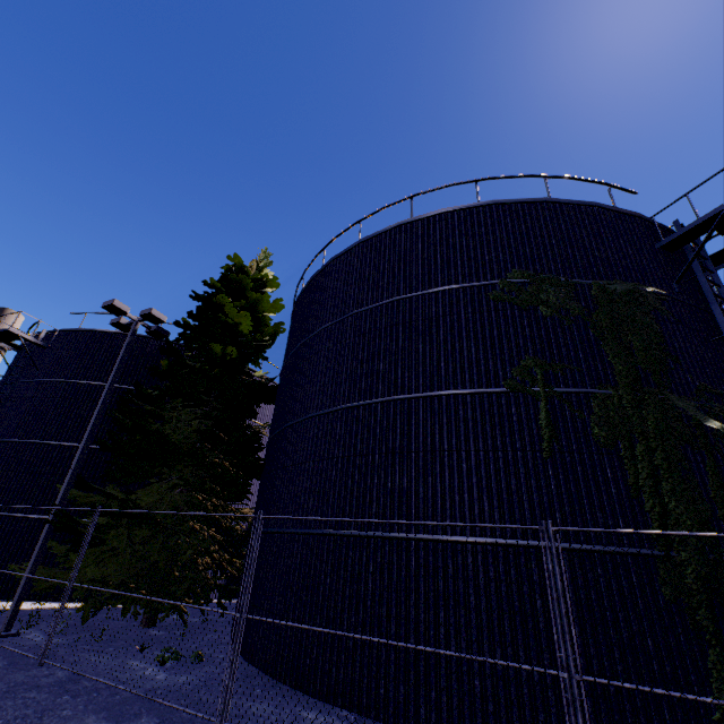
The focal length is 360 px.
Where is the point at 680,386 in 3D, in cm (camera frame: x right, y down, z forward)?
(721, 55, 820)

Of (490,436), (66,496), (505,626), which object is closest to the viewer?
(505,626)

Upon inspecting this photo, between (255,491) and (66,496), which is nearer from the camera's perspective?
(66,496)

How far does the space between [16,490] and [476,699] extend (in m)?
19.6

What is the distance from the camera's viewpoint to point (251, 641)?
9070mm

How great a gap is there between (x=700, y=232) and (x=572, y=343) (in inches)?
222

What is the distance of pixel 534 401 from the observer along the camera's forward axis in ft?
26.1

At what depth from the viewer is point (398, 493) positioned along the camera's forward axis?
794cm

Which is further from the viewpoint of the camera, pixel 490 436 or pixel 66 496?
pixel 66 496

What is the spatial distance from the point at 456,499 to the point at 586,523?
236 centimetres

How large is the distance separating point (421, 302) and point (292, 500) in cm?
649

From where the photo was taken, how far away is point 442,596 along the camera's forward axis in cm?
674

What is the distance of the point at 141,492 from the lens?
12.8 m

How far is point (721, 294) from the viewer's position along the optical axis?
33.4 feet

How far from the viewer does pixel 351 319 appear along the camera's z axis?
36.8 ft

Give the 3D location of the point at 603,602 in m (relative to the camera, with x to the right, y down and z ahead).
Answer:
(4.12, 4.10, 6.18)

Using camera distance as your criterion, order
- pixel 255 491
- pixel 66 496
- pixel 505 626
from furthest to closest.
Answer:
1. pixel 255 491
2. pixel 66 496
3. pixel 505 626

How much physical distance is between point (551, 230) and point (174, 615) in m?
18.3

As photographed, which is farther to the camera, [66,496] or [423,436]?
[66,496]

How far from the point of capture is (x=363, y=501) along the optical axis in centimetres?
829

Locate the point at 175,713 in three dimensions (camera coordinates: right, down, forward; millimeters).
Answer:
(-3112, 5875, 6055)

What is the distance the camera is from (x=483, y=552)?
6.85 m

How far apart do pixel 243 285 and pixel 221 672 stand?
550 inches
